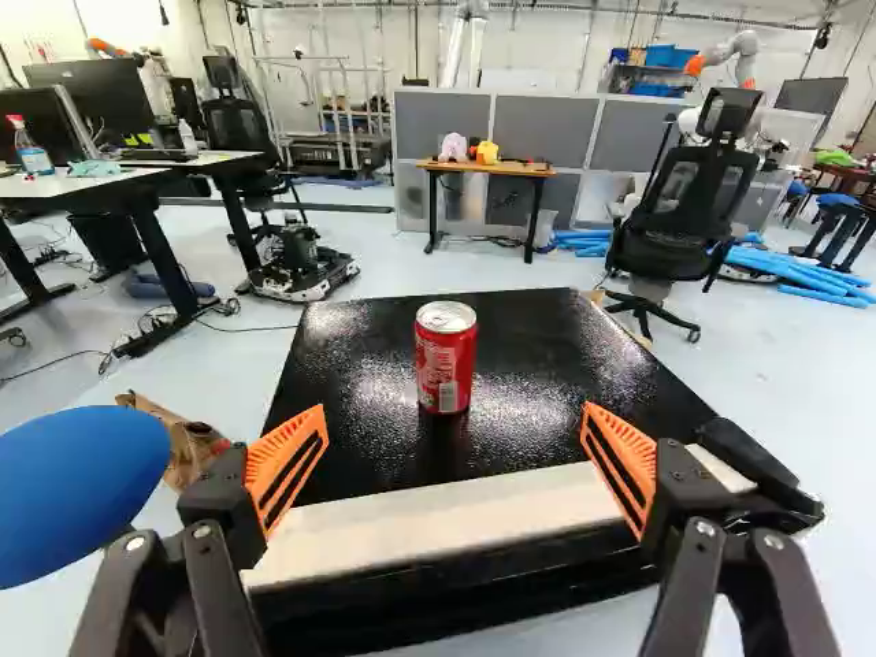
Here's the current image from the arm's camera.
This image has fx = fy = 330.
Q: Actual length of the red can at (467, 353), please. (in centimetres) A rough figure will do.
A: 11 centimetres
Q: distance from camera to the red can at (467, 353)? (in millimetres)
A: 299 millimetres
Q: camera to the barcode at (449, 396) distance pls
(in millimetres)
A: 320 millimetres
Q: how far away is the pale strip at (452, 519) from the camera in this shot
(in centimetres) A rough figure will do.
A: 25 centimetres
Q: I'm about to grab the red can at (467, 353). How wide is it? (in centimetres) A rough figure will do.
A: 6 centimetres
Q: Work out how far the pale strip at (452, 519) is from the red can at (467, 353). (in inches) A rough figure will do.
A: 5 inches
